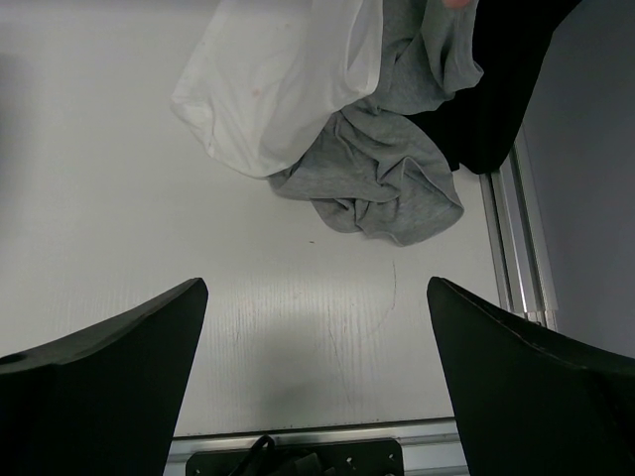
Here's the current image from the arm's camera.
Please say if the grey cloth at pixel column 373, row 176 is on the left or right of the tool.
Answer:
right
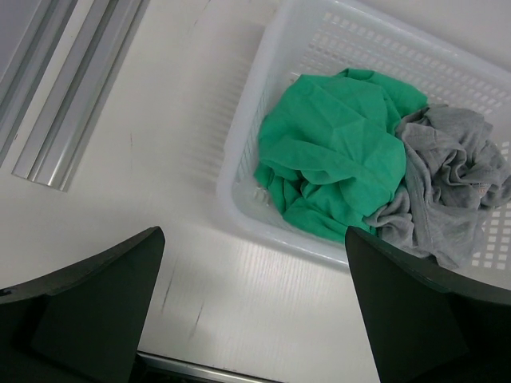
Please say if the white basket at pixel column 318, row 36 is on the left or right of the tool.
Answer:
right
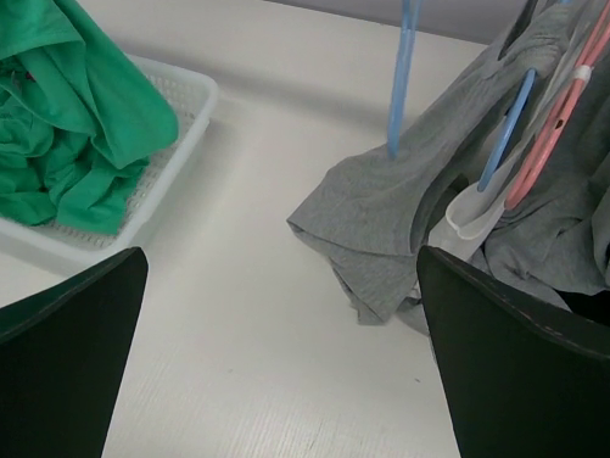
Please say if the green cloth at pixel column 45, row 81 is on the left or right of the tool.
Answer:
left
